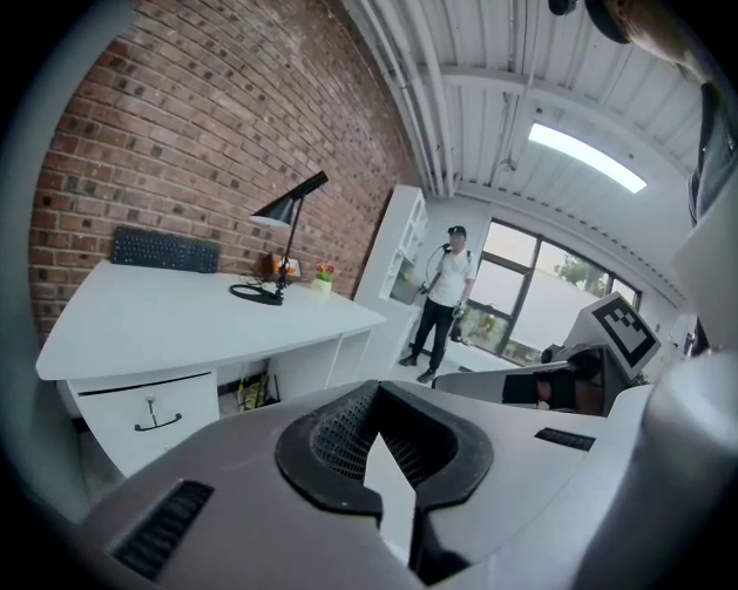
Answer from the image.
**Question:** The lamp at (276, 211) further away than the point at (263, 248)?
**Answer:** No.

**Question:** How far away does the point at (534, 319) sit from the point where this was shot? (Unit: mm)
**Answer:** It's roughly 2209 mm from the lens.

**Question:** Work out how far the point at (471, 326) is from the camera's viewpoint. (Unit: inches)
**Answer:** 102.4 in or so.

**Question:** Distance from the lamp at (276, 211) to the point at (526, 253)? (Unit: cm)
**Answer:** Roughly 333.6 cm in a straight line.

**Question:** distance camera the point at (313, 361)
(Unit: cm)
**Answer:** It's about 83.2 cm away.

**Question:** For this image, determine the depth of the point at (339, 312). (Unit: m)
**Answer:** 0.846 m.

